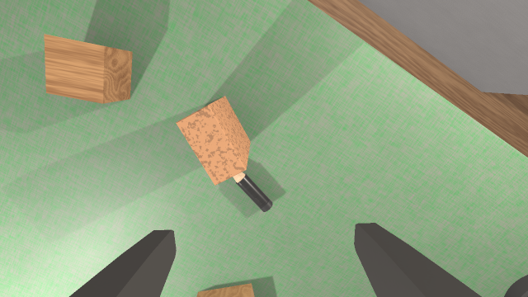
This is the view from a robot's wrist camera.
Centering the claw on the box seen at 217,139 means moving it 3.7 cm to the left and 1.2 cm up.
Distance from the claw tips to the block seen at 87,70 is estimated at 24.0 cm.
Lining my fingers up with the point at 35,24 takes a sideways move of 24.1 cm to the left.
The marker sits 21.5 cm from the gripper's fingertips.
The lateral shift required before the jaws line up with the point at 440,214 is 24.0 cm to the right.
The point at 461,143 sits 32.9 cm from the gripper's fingertips.
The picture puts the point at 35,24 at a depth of 27.1 cm.
